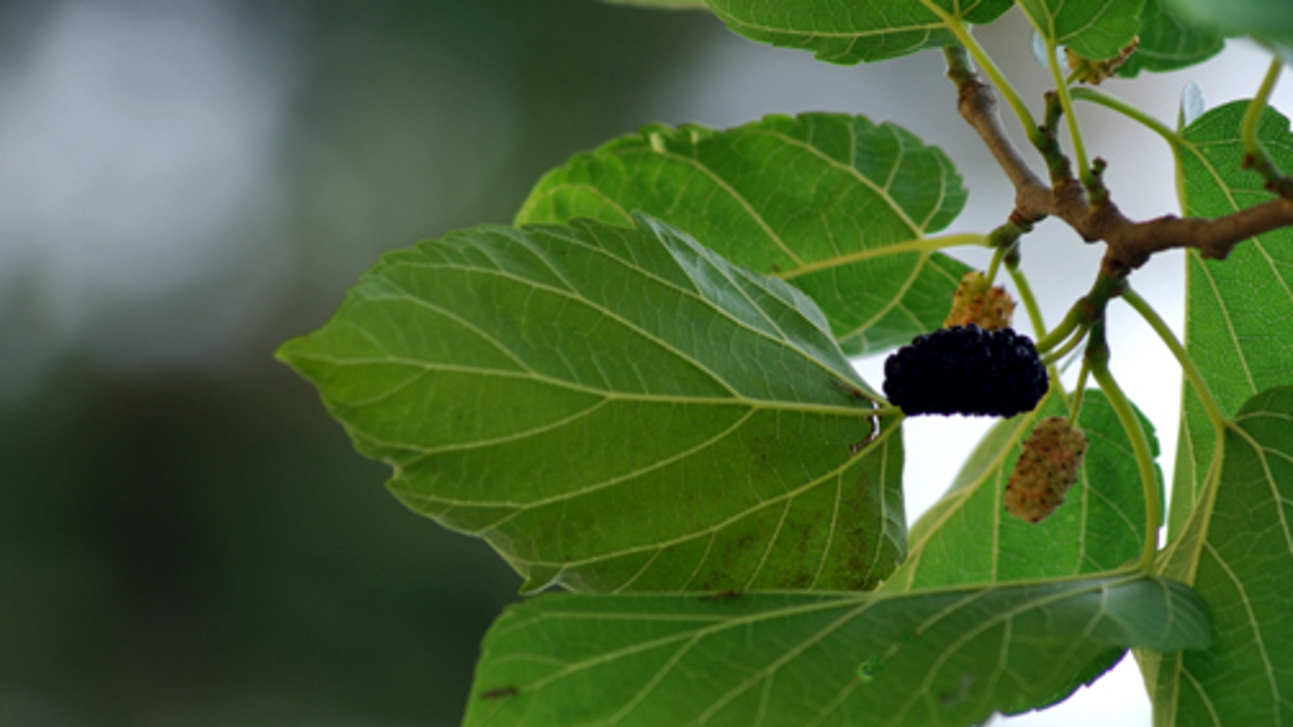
- Going by depth from the camera, is point [687, 676] the nearer one relative to point [921, 386]?
- yes
- Compare the green leaf at pixel [800, 666] with point [893, 1]: which one is closer to the camera?
- the green leaf at pixel [800, 666]
- Say the depth of point [636, 304].
- 27.7 cm
- how far point [636, 304] from the green leaf at pixel [800, 666]
- 6.1 cm
